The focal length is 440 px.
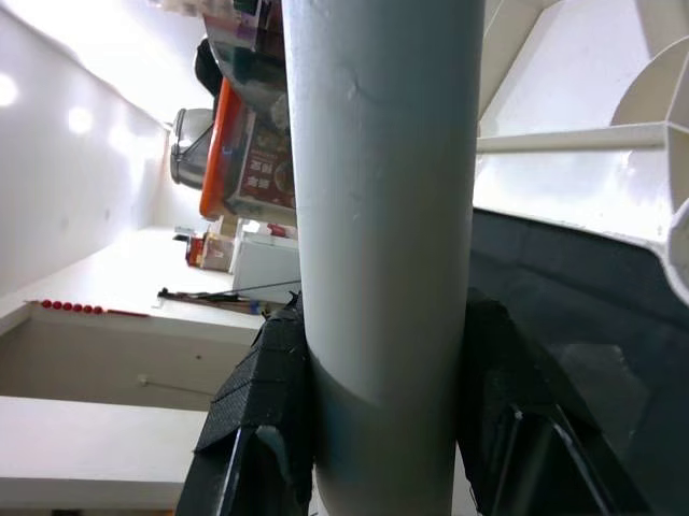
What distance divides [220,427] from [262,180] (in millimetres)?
1112

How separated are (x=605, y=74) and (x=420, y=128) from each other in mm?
262

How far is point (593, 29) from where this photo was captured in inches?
10.99

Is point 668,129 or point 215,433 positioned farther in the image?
point 668,129

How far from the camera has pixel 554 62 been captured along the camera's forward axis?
1.034 ft

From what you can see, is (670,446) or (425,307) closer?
(425,307)

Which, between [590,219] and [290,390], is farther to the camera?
[590,219]

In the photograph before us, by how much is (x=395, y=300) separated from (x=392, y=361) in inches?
0.39

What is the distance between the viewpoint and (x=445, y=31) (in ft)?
0.19

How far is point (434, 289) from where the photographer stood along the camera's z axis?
67mm

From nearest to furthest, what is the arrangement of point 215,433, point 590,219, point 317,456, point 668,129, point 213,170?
1. point 215,433
2. point 317,456
3. point 668,129
4. point 590,219
5. point 213,170

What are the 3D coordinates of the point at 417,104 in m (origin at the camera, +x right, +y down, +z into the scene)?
(0.009, -0.021, 0.060)

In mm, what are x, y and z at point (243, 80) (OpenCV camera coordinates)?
(-260, -442, 1081)

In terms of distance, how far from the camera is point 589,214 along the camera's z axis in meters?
0.25

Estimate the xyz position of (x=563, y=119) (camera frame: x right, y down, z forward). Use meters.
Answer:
(0.144, -0.093, 0.292)

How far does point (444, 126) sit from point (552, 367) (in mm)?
40

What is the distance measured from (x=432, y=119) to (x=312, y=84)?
1.8 centimetres

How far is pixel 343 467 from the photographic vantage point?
0.08 m

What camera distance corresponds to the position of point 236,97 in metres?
1.08

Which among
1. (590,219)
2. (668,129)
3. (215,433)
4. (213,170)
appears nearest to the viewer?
(215,433)

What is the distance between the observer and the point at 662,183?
0.20 meters

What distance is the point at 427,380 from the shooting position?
7.1 cm

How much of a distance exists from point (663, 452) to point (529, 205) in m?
0.17
